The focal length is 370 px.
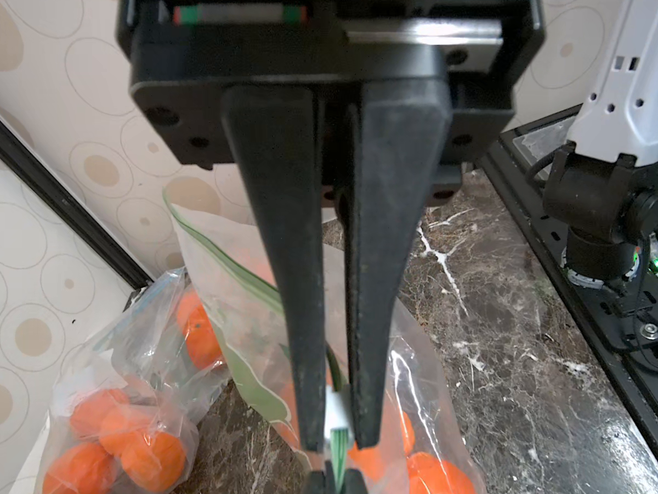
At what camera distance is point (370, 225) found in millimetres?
83

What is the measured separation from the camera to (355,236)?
0.276ft

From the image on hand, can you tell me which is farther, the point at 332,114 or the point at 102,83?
the point at 102,83

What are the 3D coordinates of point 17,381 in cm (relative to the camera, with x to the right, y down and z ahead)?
(-47.8, 19.5, 55.9)

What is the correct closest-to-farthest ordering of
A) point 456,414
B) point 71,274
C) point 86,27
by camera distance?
point 456,414 → point 86,27 → point 71,274

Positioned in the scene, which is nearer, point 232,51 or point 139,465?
point 232,51

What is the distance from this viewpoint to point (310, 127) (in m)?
0.082

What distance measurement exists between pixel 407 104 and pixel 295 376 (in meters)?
0.063

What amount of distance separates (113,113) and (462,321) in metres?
0.617

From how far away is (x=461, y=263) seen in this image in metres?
0.494

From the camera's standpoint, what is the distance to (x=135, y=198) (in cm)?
72.0

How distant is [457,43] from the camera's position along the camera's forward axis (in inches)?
3.46

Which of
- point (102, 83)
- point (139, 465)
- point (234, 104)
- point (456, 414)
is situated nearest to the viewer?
point (234, 104)

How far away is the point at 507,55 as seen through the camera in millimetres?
95

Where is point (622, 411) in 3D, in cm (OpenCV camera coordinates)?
(26.1, 13.8, 31.4)

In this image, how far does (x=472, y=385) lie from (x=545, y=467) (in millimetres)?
92

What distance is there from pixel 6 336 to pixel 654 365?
2.716 feet

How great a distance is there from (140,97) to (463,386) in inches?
15.31

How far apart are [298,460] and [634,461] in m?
0.310

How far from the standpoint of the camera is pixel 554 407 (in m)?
0.336

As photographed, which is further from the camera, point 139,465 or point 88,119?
point 88,119

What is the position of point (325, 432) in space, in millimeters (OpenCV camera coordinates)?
(-1, 44, 89)

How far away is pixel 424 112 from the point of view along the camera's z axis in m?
0.082
